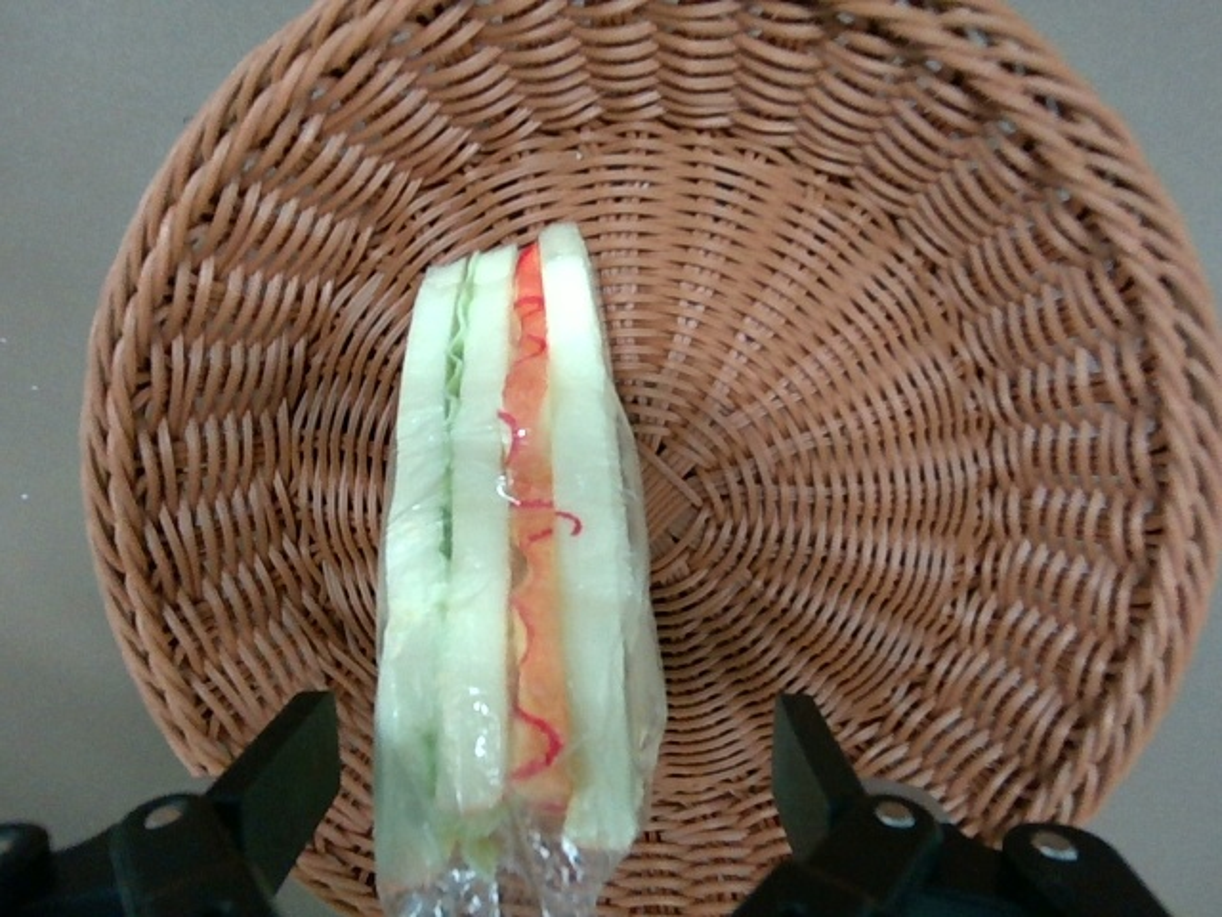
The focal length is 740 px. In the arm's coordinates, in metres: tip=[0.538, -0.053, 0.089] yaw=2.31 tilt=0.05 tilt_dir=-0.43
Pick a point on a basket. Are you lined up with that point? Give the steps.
Basket: at (909, 316)
Going straight down, the gripper lands at: (561, 705)
Gap right in the picture ≈ 0.095 m
Gap up in the picture ≈ 0.085 m
Picture right, in the arm's axes = (cos(yaw), sin(yaw)) = (cos(2.31), sin(2.31)) = (-0.674, 0.739)
Picture up, in the arm's axes = (-sin(yaw), cos(yaw)) = (-0.739, -0.674)
Move = gap right · picture right + gap up · picture up = 0.095 · (-0.674, 0.739) + 0.085 · (-0.739, -0.674) = (-0.127, 0.013) m
New position = tip + move = (0.538, -0.053) + (-0.127, 0.013) = (0.411, -0.040) m
Distance to move = √((-0.127)² + 0.013²) = 0.128 m
Lined up (within 0.02 m)? 0.128 ≥ 0.02, so no
